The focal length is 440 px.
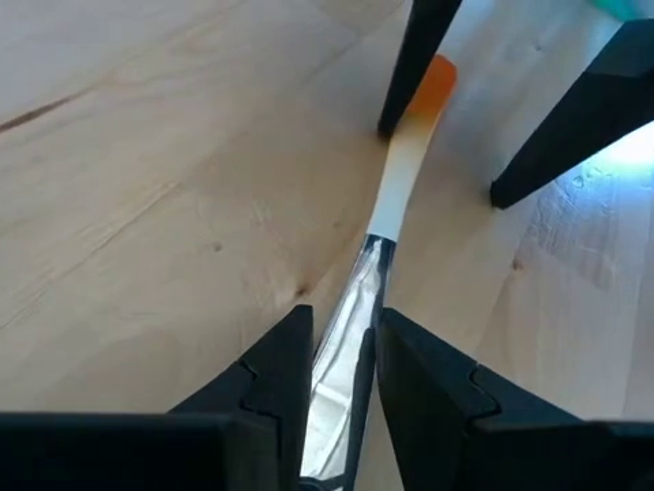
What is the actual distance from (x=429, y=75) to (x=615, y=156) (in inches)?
3.19

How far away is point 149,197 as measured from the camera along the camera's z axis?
9.7cm

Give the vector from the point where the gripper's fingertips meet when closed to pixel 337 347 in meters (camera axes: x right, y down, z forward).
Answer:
(-0.001, 0.007, 0.007)

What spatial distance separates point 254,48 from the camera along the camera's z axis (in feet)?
0.478

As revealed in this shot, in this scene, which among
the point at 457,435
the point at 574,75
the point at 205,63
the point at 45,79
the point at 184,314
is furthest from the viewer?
the point at 574,75

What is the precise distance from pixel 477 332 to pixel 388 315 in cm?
4.3

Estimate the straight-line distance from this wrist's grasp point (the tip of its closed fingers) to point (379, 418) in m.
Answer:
0.026

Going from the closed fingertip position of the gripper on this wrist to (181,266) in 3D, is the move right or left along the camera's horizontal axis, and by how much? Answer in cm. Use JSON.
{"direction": "left", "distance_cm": 3.4}

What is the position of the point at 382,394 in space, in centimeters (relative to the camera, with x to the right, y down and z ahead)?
(1.2, 3.3, 9.7)

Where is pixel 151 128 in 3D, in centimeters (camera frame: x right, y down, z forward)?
(-4.9, -3.2, 11.9)

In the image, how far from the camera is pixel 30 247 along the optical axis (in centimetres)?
8.5

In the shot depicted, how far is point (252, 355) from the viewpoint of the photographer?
7.7 cm

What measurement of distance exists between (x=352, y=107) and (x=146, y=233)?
0.287ft

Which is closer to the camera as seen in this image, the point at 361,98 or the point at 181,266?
the point at 181,266

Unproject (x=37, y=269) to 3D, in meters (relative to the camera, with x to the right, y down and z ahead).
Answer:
(-0.058, 0.005, 0.084)

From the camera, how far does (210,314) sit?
3.49 inches

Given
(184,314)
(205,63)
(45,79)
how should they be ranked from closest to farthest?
(184,314) < (45,79) < (205,63)

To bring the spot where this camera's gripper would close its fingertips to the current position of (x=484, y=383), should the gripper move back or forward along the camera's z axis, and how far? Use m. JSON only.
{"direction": "back", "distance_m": 0.040}

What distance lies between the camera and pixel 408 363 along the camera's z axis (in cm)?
8.1

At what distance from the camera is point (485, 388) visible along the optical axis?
0.223 ft

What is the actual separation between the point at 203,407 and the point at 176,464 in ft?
0.081

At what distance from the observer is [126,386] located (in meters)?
0.080

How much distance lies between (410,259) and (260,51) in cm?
8.4

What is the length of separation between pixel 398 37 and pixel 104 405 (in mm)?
159

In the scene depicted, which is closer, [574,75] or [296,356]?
[296,356]

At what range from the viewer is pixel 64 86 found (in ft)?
0.382

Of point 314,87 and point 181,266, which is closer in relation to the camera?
point 181,266
